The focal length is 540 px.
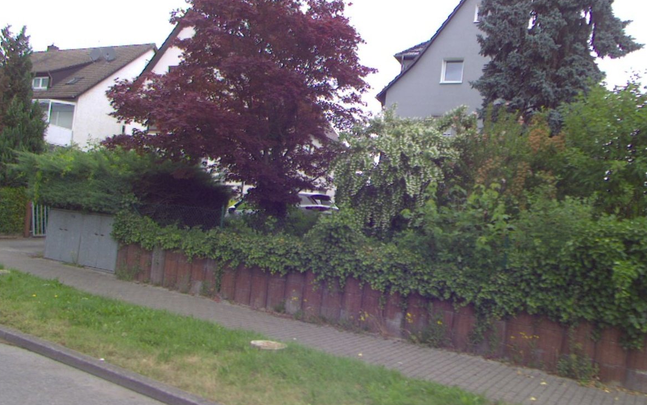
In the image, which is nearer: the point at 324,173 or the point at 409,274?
the point at 409,274

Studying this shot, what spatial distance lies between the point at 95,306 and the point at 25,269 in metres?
5.10

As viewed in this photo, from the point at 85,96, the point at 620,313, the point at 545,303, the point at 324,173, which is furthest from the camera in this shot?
the point at 85,96

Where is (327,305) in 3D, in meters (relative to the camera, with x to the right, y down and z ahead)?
(0.08, 1.70, 9.25)

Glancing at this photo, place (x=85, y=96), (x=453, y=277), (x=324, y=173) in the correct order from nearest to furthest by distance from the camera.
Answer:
(x=453, y=277), (x=324, y=173), (x=85, y=96)

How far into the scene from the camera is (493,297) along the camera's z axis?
300 inches

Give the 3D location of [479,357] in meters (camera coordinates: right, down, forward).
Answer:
(2.25, 2.15, 7.63)

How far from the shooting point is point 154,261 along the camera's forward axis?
456 inches

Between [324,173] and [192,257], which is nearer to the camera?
[192,257]

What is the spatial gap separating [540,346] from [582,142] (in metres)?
3.80

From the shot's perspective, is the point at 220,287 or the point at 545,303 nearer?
the point at 545,303

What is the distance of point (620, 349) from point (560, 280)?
1.12 m

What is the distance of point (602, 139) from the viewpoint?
344 inches

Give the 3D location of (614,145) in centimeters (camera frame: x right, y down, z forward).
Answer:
(462, -87, 855)

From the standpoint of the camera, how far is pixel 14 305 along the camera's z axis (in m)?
7.36

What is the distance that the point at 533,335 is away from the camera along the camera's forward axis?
7.43 meters

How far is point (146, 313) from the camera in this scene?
308 inches

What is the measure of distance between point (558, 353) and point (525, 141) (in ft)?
16.2

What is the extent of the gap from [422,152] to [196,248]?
4.95 meters

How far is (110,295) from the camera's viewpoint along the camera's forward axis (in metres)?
8.94

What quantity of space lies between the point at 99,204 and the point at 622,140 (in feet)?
34.4

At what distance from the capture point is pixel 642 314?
656cm

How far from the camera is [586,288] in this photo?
6.99 metres
